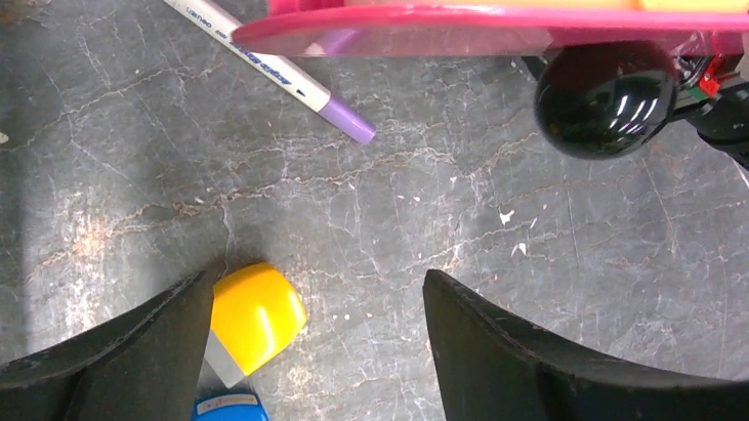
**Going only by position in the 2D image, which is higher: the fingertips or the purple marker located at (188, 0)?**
the purple marker located at (188, 0)

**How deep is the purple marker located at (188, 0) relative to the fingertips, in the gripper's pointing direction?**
118 millimeters

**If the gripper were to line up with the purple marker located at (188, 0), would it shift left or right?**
left

